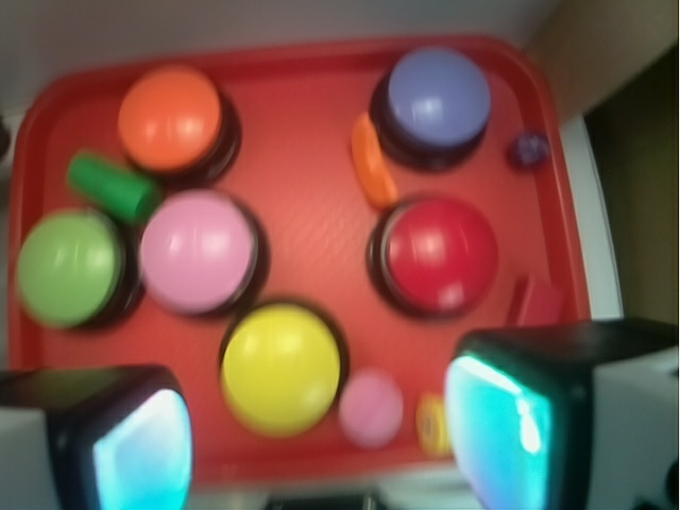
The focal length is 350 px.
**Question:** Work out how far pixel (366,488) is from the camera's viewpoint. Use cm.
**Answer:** 22.7

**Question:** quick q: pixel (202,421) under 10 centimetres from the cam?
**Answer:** No.

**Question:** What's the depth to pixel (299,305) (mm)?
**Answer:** 231

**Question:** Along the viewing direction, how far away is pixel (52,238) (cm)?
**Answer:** 22.5

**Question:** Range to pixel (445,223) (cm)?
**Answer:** 21.9

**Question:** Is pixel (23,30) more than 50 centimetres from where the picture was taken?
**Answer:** No.

